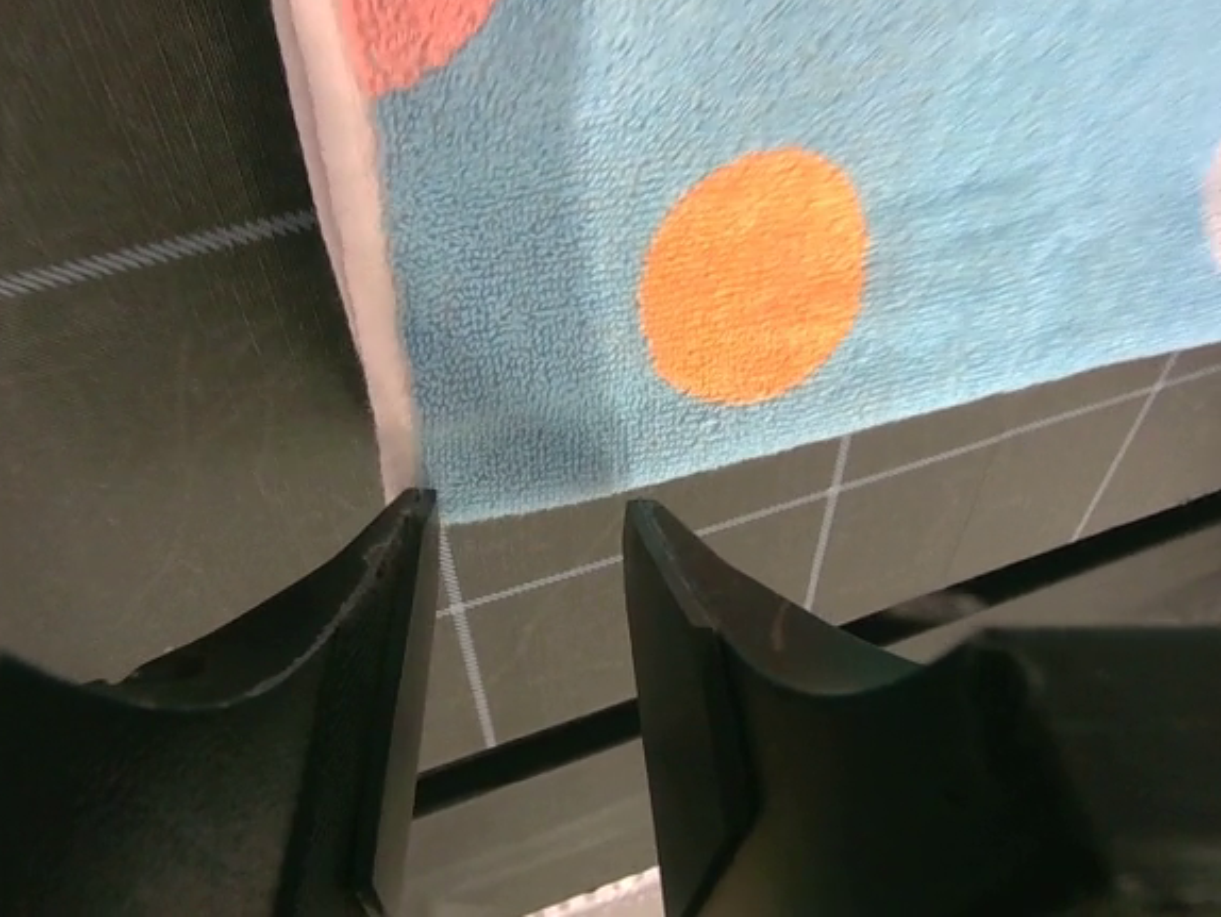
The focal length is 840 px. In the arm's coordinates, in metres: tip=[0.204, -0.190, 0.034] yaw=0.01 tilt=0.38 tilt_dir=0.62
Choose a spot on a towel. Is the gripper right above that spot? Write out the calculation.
Towel: at (696, 184)
Going straight down, the gripper lands at: (516, 484)
Offset right in the picture ≈ 0.033 m
Offset up in the picture ≈ 0.052 m
Picture right, in the arm's axes = (cos(yaw), sin(yaw)) = (cos(0.01), sin(0.01)) = (1.000, 0.010)
Picture up, in the arm's axes = (-sin(yaw), cos(yaw)) = (-0.010, 1.000)
Move = offset right · picture right + offset up · picture up = 0.033 · (1.000, 0.010) + 0.052 · (-0.010, 1.000) = (0.032, 0.052) m
Goal = tip + move = (0.204, -0.190) + (0.032, 0.052) = (0.236, -0.138) m
Length of the move = √(0.032² + 0.052²) = 0.061 m
Lined up (within 0.02 m)? 0.061 ≥ 0.02, so no
